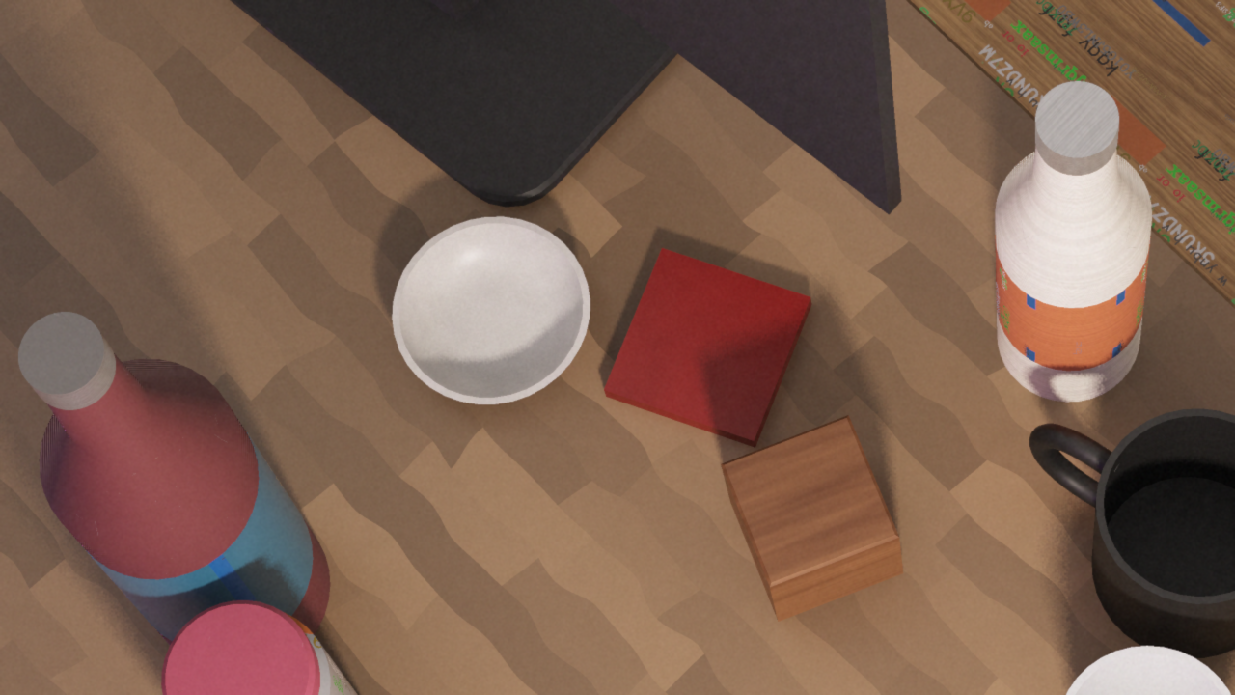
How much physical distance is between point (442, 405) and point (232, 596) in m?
0.166

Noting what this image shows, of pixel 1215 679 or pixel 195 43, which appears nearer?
pixel 1215 679

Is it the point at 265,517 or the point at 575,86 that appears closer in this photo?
the point at 265,517

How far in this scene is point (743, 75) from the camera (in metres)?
1.413

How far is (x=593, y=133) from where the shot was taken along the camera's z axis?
5.047 ft

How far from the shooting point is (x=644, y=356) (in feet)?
4.926

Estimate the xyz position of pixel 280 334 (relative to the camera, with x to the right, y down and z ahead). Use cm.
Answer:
(-14.6, -0.6, 153.2)

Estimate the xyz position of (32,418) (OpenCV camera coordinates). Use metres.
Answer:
(-0.253, 0.031, 1.532)

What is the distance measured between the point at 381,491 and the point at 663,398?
4.96 inches

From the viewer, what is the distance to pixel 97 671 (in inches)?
58.68

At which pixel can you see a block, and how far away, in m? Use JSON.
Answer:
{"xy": [813, 517], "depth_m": 1.422}

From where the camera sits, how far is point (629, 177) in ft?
5.051

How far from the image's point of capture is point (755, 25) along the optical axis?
1.348 m

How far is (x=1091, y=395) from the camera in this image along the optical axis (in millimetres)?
1480

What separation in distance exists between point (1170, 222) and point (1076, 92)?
1.143 metres

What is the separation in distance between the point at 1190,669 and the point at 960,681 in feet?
0.388

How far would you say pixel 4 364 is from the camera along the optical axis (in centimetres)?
154.1

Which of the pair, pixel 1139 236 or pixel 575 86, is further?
pixel 575 86
